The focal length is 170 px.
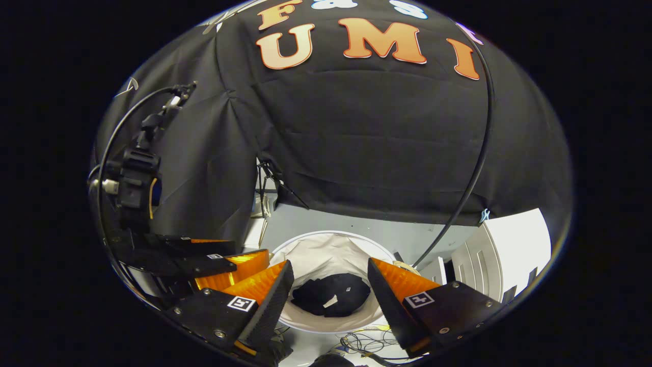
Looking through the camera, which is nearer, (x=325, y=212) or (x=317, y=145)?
(x=317, y=145)

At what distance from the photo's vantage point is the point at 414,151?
0.71 metres

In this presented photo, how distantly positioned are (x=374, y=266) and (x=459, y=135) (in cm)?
84.3

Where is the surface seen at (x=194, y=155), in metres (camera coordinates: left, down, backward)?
(0.677, -0.183, -0.614)

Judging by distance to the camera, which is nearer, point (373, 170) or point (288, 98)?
point (288, 98)

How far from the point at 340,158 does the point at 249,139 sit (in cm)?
56.5

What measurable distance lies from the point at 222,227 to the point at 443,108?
1.42 meters

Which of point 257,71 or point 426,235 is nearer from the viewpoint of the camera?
point 257,71

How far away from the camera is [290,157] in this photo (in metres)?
0.94

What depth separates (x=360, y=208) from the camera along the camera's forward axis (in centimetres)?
115.4

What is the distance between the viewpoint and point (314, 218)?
1.19 metres

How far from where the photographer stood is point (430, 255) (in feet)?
2.95

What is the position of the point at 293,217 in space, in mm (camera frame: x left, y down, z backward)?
(251, 256, -1185)

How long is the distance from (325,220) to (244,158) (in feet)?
2.43

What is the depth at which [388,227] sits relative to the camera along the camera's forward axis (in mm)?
1148

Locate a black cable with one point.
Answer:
(478, 169)

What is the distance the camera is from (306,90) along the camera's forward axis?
0.64 m

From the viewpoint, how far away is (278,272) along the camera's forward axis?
0.12 metres
